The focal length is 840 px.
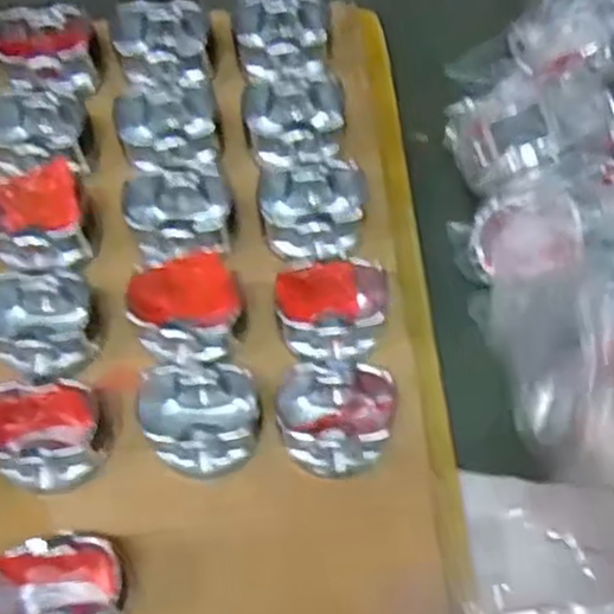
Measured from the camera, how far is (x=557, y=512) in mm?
489

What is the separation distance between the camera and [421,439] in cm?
51.6

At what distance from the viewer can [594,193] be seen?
552 mm

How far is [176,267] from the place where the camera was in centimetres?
53.4

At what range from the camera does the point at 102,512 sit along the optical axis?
1.678 ft

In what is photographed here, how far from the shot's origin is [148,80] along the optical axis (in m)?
0.63

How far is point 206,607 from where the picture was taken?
1.598ft

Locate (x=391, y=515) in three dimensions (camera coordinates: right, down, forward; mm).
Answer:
(52, 127, 500)

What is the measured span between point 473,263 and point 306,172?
126mm

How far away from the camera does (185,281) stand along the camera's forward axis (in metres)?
0.54

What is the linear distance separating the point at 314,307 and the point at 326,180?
92 mm

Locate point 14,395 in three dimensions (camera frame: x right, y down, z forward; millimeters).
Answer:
(-172, 53, 499)

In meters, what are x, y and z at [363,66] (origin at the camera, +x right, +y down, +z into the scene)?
(0.043, -0.175, 0.651)

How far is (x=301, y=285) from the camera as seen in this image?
1.746 feet

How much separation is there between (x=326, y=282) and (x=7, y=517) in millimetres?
244

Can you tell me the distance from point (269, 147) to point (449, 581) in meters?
0.31

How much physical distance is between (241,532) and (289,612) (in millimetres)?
57

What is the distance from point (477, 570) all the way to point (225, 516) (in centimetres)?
15.6
